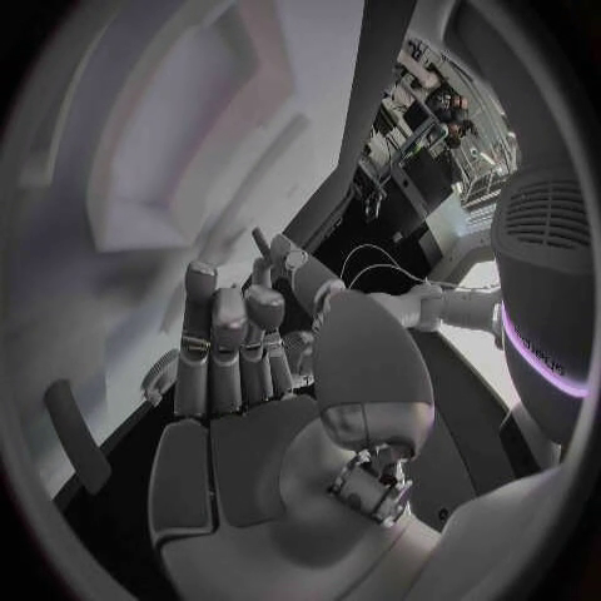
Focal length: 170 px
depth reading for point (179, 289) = 11.2 cm
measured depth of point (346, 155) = 22.9 cm
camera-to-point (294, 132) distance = 9.1 cm
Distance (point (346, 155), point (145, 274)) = 28.9 cm
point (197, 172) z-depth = 6.1 cm
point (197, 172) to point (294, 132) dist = 6.9 cm
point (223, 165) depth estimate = 7.1 cm
